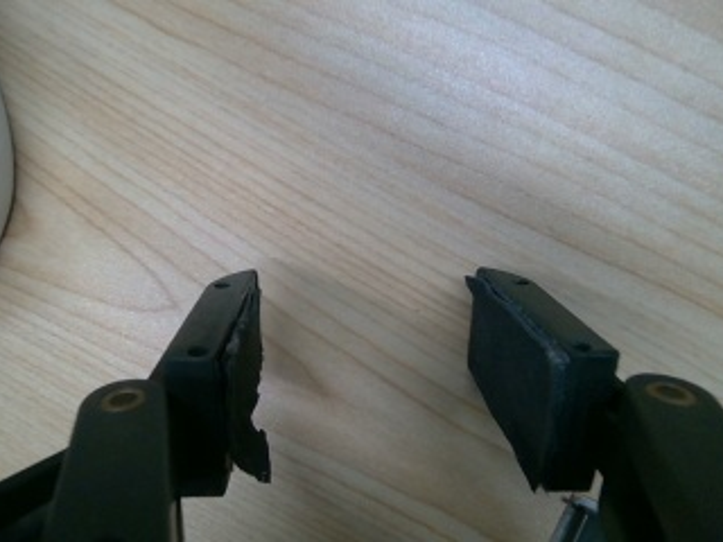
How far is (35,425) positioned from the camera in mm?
112

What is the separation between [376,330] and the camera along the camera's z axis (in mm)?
112

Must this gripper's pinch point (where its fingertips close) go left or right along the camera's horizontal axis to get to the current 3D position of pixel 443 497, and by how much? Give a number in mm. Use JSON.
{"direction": "right", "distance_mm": 18}

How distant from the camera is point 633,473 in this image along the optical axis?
2.53 inches

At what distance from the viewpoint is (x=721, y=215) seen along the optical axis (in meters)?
0.111

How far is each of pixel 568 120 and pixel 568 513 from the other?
8.6 cm

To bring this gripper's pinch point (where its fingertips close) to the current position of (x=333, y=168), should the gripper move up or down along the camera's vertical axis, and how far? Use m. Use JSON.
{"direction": "up", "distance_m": 0.030}

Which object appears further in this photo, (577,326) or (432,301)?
(432,301)

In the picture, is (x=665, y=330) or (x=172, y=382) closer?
(x=172, y=382)

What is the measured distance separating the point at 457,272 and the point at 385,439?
41 mm

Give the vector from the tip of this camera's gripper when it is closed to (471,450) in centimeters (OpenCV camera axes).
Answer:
(2.4, 3.4, 0.0)

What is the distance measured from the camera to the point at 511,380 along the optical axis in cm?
8.0

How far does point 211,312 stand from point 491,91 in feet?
0.254

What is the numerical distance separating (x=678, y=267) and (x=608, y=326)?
0.064 feet

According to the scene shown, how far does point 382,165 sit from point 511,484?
0.077m

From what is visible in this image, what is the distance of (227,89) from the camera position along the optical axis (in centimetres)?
10.9

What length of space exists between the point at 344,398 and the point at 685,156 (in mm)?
91

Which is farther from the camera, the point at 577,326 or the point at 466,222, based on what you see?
the point at 466,222

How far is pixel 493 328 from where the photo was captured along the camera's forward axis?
0.085 m

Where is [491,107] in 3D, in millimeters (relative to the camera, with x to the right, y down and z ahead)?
(28, -36, 110)

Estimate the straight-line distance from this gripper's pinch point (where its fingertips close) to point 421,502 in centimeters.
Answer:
4.8

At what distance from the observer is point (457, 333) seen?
0.367ft

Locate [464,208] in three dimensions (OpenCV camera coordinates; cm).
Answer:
(2.3, -1.4, 11.1)

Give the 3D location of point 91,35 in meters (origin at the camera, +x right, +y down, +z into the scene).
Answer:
(-0.062, -0.055, 0.109)

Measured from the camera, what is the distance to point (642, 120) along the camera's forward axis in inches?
4.33
